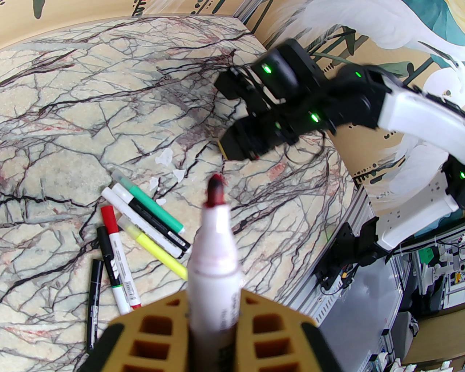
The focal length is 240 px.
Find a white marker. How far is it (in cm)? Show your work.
Position in the image: (214, 247)
Opposite edges: (187, 273), (241, 273)
Apparent size = 241 − 187 = 54 px
Real size ≈ 1.4 cm
Depth = focal length × real size / apparent size = 240 × 1.4 / 54 = 6.2 cm
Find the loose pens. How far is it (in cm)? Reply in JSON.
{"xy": [145, 225], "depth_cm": 31.7}
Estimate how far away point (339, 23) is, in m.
0.52
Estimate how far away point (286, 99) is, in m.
0.28
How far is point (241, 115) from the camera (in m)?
0.51
